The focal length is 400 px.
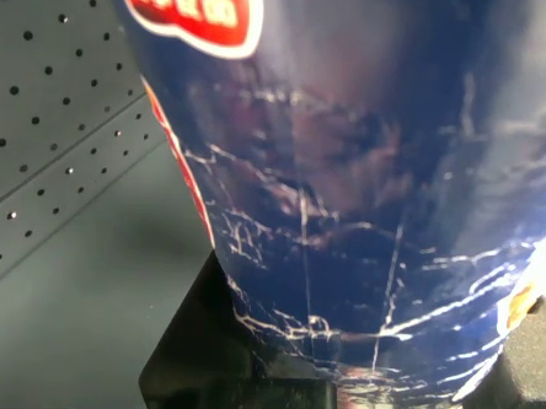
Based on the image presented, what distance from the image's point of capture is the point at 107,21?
12.15 inches

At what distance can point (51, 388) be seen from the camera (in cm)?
26.7

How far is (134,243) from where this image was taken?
334 millimetres

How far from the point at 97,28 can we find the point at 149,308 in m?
0.204

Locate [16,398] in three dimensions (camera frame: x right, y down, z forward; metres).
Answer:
(-0.157, 0.120, 0.264)

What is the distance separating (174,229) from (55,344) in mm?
113

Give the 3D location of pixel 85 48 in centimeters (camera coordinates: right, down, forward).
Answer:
(-13.2, -11.1, 30.4)

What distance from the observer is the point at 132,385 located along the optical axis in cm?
26.6

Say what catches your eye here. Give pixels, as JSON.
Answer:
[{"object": "can", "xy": [421, 168]}]

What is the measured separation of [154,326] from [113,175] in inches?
5.86

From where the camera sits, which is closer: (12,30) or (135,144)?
(12,30)

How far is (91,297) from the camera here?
305 mm

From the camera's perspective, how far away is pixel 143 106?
36.7cm

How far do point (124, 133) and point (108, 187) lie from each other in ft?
0.164

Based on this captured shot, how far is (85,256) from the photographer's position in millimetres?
328

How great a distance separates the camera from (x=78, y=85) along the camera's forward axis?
311mm

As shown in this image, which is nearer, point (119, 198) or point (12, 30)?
point (12, 30)
